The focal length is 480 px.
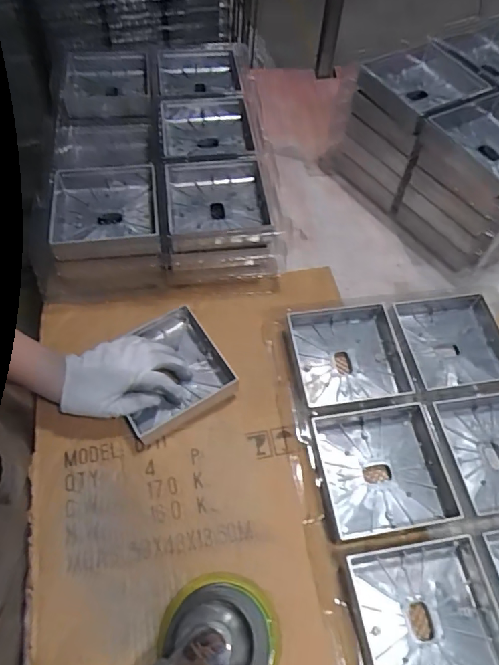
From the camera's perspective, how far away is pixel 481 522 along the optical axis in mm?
525

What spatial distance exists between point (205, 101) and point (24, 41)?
0.845 m

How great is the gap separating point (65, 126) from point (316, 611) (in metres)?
0.818

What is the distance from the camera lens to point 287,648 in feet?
1.543

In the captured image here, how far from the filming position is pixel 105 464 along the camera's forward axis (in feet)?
1.862

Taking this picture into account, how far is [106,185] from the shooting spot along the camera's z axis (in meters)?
0.712

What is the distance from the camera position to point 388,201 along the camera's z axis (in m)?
0.795

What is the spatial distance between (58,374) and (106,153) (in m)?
0.464

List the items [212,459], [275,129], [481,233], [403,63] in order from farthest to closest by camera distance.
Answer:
[275,129] > [403,63] > [481,233] > [212,459]

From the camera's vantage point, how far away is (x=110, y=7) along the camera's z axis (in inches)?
50.79

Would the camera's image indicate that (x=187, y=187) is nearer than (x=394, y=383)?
No

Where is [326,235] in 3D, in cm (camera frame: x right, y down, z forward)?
(12.8, -16.1, 80.1)

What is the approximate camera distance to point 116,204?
2.291 ft

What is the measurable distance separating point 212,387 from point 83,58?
0.736 m

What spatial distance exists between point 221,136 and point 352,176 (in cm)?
23.7

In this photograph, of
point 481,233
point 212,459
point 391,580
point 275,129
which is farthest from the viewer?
point 275,129

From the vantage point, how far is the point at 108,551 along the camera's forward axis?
521 millimetres

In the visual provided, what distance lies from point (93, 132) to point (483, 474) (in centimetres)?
80.0

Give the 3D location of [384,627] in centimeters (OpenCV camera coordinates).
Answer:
(13.3, 29.2, 47.6)

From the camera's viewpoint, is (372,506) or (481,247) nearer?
(372,506)

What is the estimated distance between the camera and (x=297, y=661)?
0.464 metres

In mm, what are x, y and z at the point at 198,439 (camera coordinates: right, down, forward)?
(-61, 130, 584)

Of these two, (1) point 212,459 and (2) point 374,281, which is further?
(2) point 374,281
